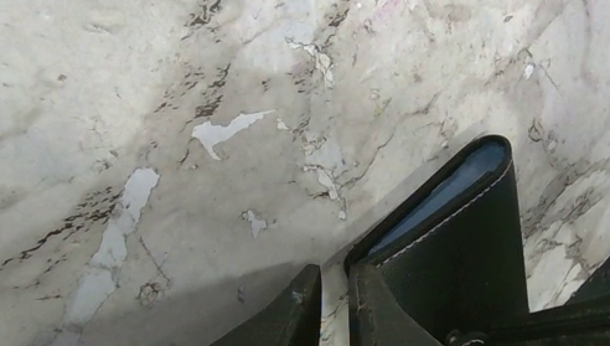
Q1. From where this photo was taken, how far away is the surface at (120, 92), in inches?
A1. 4.3 inches

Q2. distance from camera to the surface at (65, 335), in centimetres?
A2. 11.4 centimetres

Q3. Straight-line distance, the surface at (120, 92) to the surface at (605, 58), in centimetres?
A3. 22.0 centimetres

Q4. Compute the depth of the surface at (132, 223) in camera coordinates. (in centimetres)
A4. 11.7 centimetres

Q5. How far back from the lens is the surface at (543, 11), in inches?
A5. 7.7 inches

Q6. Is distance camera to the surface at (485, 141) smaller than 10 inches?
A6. yes

